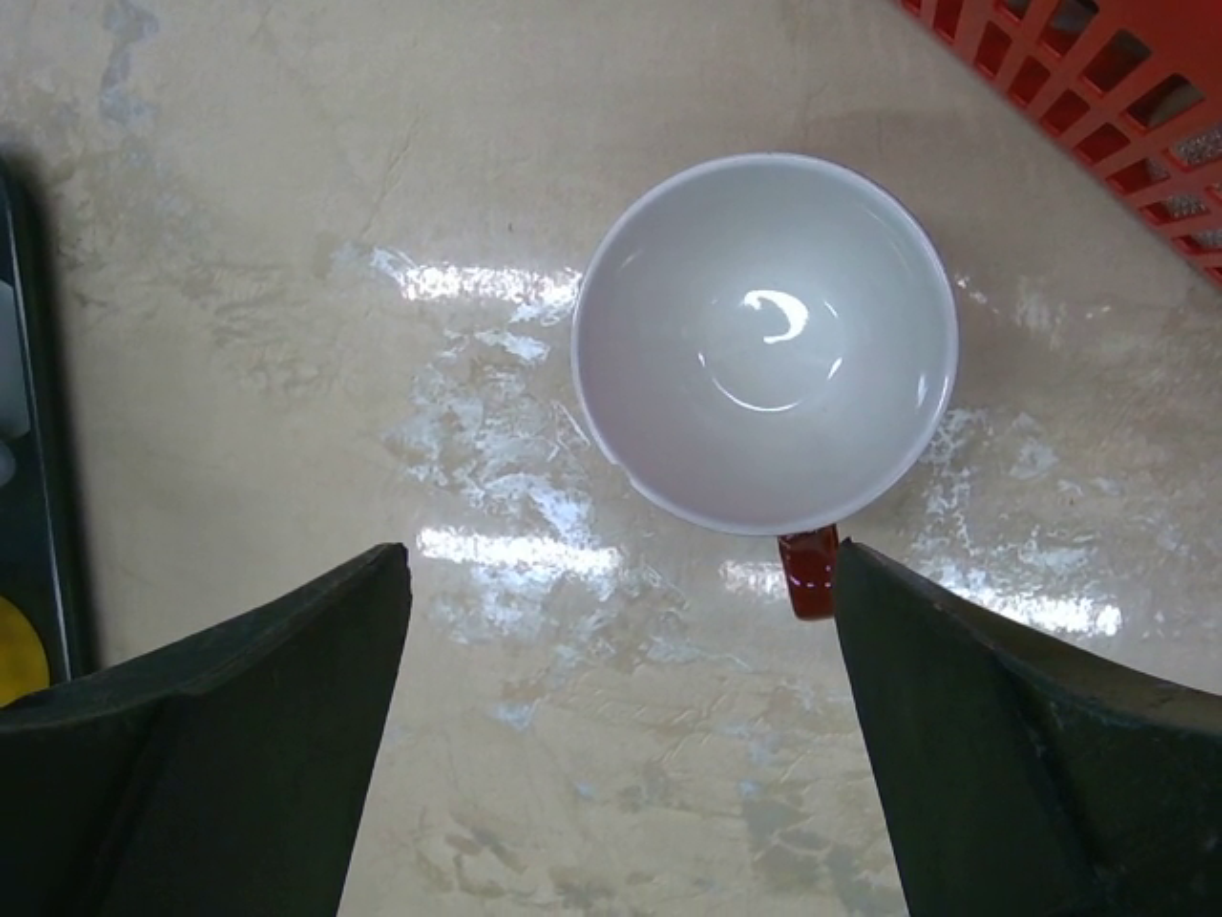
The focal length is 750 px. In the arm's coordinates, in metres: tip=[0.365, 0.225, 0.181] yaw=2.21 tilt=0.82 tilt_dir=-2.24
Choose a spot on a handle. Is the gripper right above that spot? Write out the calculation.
Handle: pixel (808, 554)
Going straight down, the gripper lands at: (695, 504)
Offset right in the picture ≈ 0.034 m
Offset up in the picture ≈ -0.016 m
Picture right, in the arm's axes = (cos(yaw), sin(yaw)) = (cos(2.21), sin(2.21)) = (-0.597, 0.803)
Picture up, in the arm's axes = (-sin(yaw), cos(yaw)) = (-0.803, -0.597)
Move = offset right × picture right + offset up × picture up = 0.034 × (-0.597, 0.803) + (-0.016) × (-0.803, -0.597) = (-0.007, 0.037) m
New position = tip + move = (0.365, 0.225) + (-0.007, 0.037) = (0.358, 0.262) m
Length of the move = √((-0.007)² + 0.037²) = 0.038 m
Lined up (within 0.02 m)? 0.038 ≥ 0.02, so no
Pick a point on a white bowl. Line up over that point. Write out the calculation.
White bowl: pixel (766, 333)
Going straight down, the gripper lands at: (695, 504)
Offset right in the picture ≈ 0.014 m
Offset up in the picture ≈ 0.057 m
Picture right, in the arm's axes = (cos(yaw), sin(yaw)) = (cos(2.21), sin(2.21)) = (-0.597, 0.803)
Picture up, in the arm's axes = (-sin(yaw), cos(yaw)) = (-0.803, -0.597)
Move = offset right × picture right + offset up × picture up = 0.014 × (-0.597, 0.803) + 0.057 × (-0.803, -0.597) = (-0.054, -0.023) m
New position = tip + move = (0.365, 0.225) + (-0.054, -0.023) = (0.311, 0.202) m
Length of the move = √((-0.054)² + (-0.023)²) = 0.059 m
Lined up already (within 0.02 m)? 0.059 ≥ 0.02, so no
